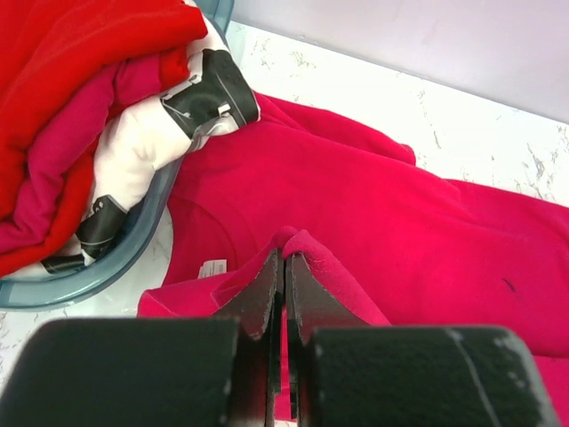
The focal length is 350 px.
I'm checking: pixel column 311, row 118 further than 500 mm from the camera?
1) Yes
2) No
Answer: 2
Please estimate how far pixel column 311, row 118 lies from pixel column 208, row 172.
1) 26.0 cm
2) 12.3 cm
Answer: 2
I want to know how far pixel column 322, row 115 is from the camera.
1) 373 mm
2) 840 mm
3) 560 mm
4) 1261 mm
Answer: 1
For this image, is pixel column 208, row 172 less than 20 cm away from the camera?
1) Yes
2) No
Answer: 2
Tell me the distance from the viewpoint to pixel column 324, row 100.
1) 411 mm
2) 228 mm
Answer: 1
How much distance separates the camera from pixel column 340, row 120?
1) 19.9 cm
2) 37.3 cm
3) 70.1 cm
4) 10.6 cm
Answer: 2
